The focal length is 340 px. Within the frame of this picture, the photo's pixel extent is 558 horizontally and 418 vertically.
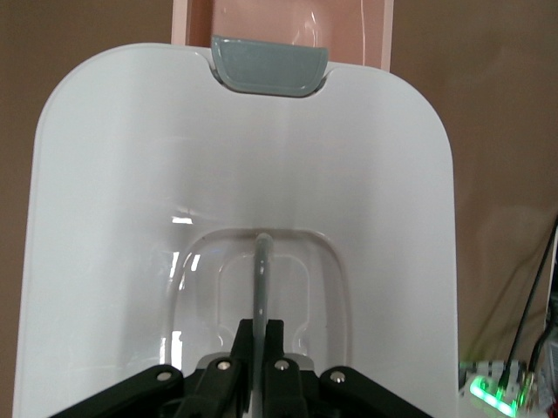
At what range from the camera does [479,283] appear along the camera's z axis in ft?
2.049

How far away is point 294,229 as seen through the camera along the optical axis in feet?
0.663

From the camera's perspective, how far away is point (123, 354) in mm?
177

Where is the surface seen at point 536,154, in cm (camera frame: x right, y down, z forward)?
(49.5, -11.3, 65.0)

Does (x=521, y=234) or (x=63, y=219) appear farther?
(x=521, y=234)

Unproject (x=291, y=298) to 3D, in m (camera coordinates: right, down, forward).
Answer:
(0.006, 0.050, 0.199)

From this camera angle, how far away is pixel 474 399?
1.950 feet

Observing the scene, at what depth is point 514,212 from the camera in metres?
0.641

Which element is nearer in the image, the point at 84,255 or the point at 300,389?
the point at 300,389

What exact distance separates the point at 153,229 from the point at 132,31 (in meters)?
0.363

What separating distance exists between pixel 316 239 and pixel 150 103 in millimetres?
122

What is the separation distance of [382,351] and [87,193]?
187mm

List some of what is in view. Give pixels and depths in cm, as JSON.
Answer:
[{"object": "thin upright handle", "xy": [261, 279], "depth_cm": 16.8}, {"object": "tub", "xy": [193, 23], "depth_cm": 32.3}, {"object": "lid", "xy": [235, 209], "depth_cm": 19.7}]

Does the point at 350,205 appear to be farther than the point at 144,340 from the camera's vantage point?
Yes

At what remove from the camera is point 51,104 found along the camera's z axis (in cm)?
17.2

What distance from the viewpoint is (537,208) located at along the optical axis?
0.658 m

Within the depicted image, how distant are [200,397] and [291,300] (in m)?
0.110

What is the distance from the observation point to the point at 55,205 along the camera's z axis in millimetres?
171
